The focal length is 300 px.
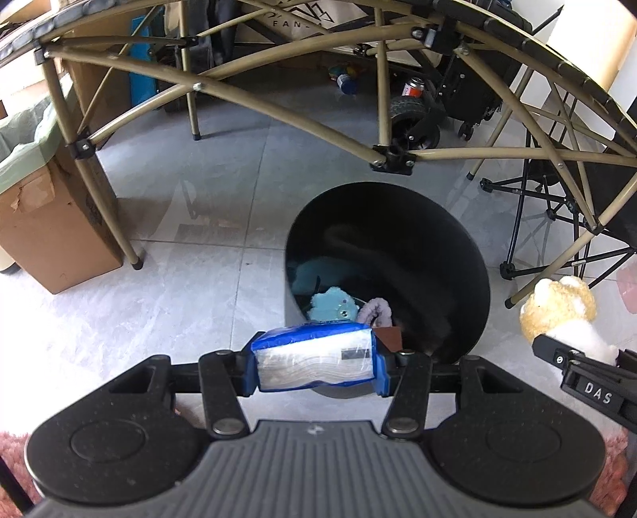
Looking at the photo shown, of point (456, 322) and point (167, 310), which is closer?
point (456, 322)

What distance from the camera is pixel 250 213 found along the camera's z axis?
0.63 metres

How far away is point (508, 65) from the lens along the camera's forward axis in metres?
0.58

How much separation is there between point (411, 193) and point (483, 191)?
619 millimetres

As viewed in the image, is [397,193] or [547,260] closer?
[397,193]

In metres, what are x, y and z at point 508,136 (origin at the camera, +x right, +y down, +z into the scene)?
(0.856, -0.582, 1.038)

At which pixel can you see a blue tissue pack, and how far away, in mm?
[315, 361], 115 mm

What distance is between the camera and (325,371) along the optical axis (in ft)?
0.38

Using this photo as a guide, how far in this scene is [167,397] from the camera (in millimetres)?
70

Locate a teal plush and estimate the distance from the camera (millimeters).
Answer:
[333,305], 505 millimeters

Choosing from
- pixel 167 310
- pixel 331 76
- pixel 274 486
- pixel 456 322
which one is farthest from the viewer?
pixel 331 76

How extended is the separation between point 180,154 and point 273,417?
67.7 cm

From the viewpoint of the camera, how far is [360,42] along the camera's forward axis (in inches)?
7.72

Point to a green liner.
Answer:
[25,154]

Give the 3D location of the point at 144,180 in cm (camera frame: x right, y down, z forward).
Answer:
(-44.1, -21.9, 64.6)

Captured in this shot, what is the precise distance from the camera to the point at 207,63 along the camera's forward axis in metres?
0.58

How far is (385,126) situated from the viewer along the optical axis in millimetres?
310

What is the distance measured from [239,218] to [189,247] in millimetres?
125

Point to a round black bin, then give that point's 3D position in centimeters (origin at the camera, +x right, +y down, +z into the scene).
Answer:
(470, 255), at (17.4, -1.2, 30.6)

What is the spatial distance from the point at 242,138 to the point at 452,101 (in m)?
0.59

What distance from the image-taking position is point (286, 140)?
0.77 meters
